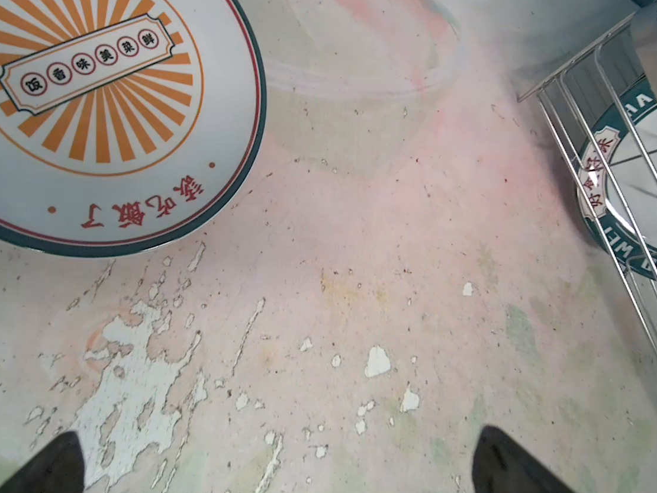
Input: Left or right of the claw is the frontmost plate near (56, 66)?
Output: left
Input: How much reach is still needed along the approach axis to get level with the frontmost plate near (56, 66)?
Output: roughly 15.5 cm
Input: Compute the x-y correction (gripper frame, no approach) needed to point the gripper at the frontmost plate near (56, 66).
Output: left: 11.0 cm, up: 6.0 cm
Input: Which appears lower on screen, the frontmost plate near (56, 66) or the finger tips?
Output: the finger tips
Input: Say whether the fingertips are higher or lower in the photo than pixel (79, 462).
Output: higher
